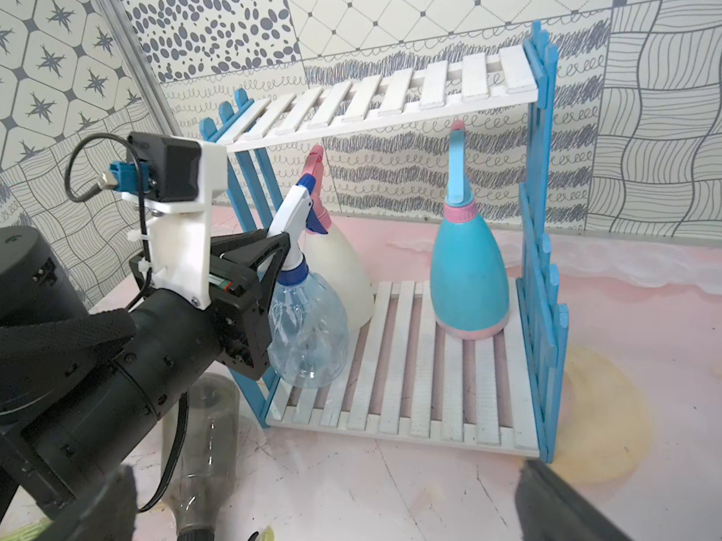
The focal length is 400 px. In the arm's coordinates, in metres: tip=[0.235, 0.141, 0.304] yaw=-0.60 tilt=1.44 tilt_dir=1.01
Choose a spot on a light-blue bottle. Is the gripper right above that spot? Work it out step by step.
Light-blue bottle: at (468, 269)
Going straight down, the gripper lands: below the image
Error right in the image ≈ 0.105 m
Error up in the image ≈ 0.280 m
Image right, in the arm's axes = (cos(yaw), sin(yaw)) = (cos(-0.60), sin(-0.60)) = (0.825, -0.565)
Image up, in the arm's axes = (-sin(yaw), cos(yaw)) = (0.565, 0.825)
Move = error right × image right + error up × image up = 0.105 × (0.825, -0.565) + 0.280 × (0.565, 0.825) = (0.245, 0.172) m
New position = tip + move = (0.235, 0.141) + (0.245, 0.172) = (0.480, 0.313) m
Distance to move = √(0.245² + 0.172²) = 0.299 m
Lined up (within 0.02 m)? 0.299 ≥ 0.02, so no
